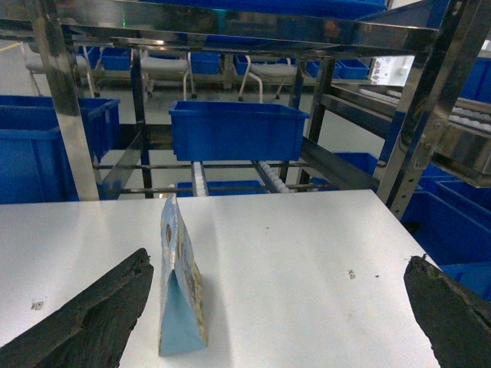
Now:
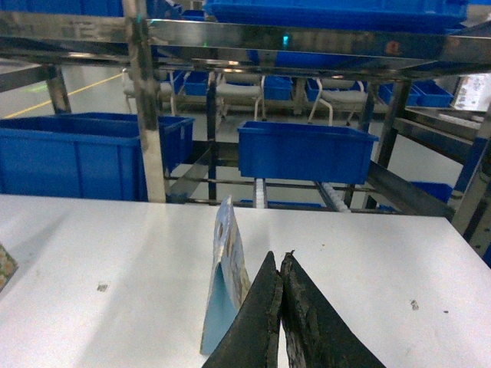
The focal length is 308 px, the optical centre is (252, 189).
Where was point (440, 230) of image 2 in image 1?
[369, 202]
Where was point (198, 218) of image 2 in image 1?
[137, 213]
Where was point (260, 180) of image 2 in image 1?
[197, 163]
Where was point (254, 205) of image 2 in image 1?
[194, 191]
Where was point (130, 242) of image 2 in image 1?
[64, 248]
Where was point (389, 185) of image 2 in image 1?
[321, 160]
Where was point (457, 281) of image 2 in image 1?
[384, 247]
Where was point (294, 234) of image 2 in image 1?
[238, 220]
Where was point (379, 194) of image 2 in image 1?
[312, 168]
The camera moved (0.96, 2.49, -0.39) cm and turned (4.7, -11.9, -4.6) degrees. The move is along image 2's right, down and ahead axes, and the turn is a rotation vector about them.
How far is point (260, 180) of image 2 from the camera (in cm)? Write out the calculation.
In image 1: (197, 163)
Lens distortion: small
With the camera's turn undone = (197, 163) rotated by (-4.7, 11.9, 4.6) degrees = (263, 187)
Parallax in y = 187 - 180 = 7 px, too small to triangulate
Depth by eye ~ 105.8 cm
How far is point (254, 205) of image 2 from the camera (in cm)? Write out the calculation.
In image 1: (194, 191)
Lens distortion: small
With the camera's turn undone = (194, 191) rotated by (-4.7, 11.9, 4.6) degrees = (258, 214)
Parallax in y = 214 - 205 = 9 px, too small to triangulate
Depth by eye ~ 85.5 cm
